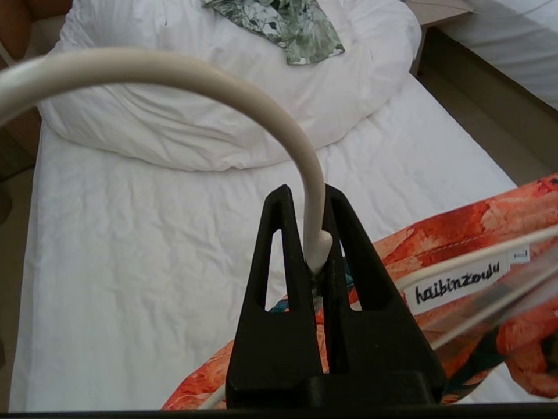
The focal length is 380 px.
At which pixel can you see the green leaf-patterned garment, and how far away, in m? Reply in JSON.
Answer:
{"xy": [282, 25], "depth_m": 0.864}

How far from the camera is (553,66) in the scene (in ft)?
4.533

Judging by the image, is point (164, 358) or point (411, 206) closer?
point (164, 358)

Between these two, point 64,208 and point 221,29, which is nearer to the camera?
point 221,29

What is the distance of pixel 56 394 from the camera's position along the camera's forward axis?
0.684 m

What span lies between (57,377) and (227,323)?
338 mm

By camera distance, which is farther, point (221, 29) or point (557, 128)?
point (557, 128)

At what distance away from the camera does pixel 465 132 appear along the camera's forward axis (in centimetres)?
104.1

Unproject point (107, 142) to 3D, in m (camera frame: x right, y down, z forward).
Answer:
(-0.475, -0.185, 1.038)

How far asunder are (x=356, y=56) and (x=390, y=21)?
0.281 metres

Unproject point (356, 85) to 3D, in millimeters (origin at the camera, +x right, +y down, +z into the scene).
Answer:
(200, -322, 996)

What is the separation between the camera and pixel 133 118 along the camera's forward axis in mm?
979

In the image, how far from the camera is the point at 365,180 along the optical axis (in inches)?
37.15

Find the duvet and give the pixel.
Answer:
(225, 110)

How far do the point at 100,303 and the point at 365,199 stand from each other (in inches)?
25.12

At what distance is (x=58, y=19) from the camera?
1402 mm

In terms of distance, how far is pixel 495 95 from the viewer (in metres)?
1.816

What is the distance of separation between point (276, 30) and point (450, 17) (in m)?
1.109

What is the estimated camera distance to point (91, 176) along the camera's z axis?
1.040m
